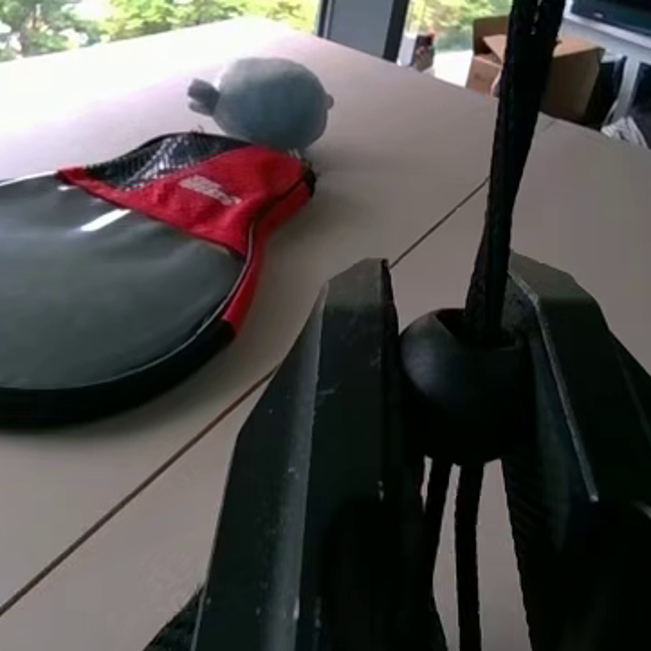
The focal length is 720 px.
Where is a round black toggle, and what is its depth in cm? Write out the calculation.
Pixel: (471, 406)
Edge pixels: (458, 310), (481, 461)
Size in the image = √((481 - 458)² + (461 - 310)²) = 153 px
True size ≈ 1.7 cm
Depth = focal length · true size / size in the image = 720 · 1.7 / 153 = 8.0 cm
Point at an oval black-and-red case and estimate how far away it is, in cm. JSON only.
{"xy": [58, 298], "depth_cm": 30.4}
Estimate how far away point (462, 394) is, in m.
0.07
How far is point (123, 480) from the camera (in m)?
0.25
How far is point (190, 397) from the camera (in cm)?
29.1
